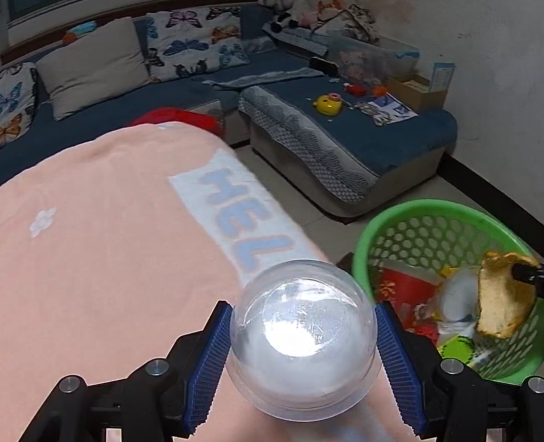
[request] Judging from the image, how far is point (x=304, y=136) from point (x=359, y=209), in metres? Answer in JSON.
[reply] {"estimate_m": 0.354}
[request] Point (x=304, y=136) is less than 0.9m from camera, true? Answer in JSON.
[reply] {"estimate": false}
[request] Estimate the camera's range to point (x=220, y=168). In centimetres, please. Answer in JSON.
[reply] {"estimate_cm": 38.3}
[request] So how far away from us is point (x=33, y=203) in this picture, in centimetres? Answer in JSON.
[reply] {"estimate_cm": 32.8}
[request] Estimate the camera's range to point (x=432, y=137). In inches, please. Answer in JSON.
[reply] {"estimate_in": 46.4}
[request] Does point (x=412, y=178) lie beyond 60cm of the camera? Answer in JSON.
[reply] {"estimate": true}
